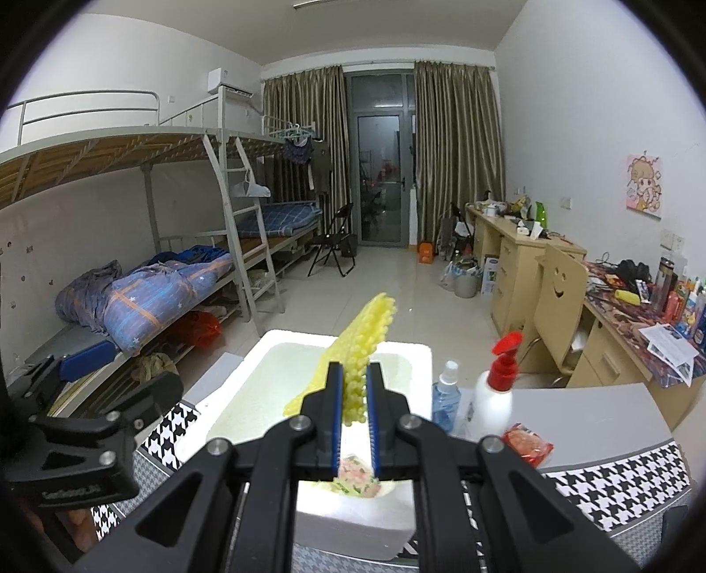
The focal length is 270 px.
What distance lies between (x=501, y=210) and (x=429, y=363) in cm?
273.5

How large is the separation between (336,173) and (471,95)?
86.42 inches

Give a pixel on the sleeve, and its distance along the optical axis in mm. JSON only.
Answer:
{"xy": [359, 348], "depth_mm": 129}

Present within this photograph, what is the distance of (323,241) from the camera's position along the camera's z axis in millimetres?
3057

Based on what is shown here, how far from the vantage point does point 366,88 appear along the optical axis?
293.3 cm

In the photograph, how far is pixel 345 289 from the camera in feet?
8.564

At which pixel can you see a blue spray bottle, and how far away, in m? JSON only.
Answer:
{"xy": [445, 401], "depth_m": 0.294}

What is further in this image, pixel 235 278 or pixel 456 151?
pixel 456 151

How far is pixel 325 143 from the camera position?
313.8 cm

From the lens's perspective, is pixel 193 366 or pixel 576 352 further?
pixel 193 366

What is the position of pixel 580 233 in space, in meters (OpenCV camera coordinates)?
(1.582, -0.469, 1.346)

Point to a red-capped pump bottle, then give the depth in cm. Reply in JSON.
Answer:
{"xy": [496, 392], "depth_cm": 21.1}

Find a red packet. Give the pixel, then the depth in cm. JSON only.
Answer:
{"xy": [527, 443], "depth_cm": 26.5}

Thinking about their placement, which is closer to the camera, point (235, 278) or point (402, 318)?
point (235, 278)

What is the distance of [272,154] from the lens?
10.311ft

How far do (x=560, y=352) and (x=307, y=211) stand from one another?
3137mm

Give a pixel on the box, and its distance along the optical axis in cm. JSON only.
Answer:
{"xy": [274, 366], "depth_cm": 26.3}

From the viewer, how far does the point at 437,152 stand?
118.10 inches

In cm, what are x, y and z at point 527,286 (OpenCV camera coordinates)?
(110.9, -8.9, 147.4)

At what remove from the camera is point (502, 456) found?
0.056 metres

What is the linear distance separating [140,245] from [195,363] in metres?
1.244

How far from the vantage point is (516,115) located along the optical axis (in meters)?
2.117
